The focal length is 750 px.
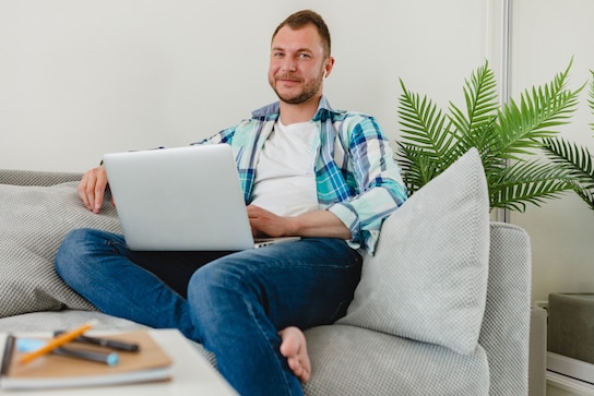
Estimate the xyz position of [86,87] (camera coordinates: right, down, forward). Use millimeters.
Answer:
(-701, -368, 2492)

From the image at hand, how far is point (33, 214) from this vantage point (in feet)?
6.13

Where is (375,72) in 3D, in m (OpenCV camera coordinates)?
(0.31, -0.49, 2.97)

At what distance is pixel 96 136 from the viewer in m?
2.51

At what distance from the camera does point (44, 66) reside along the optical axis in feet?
7.95

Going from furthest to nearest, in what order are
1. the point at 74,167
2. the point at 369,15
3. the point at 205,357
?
the point at 369,15 → the point at 74,167 → the point at 205,357

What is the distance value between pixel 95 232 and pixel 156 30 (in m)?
1.06

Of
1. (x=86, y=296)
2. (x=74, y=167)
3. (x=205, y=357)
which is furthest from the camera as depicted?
(x=74, y=167)

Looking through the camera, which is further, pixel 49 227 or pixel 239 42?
pixel 239 42

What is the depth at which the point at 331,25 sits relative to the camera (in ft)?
9.61

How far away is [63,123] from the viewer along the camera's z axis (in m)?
2.46

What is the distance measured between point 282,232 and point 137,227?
0.34 meters

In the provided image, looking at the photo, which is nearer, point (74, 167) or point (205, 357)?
point (205, 357)

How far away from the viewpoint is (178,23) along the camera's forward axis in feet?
8.60

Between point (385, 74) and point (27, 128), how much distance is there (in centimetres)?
137

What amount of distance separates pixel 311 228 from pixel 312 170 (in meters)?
0.31

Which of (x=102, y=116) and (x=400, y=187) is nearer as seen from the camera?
(x=400, y=187)

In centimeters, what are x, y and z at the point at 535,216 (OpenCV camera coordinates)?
(90, 7, 286)

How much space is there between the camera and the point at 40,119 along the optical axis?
2429 mm

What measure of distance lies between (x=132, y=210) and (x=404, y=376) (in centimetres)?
71

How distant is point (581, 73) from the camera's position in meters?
2.62

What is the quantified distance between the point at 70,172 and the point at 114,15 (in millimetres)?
582

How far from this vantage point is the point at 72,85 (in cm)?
247
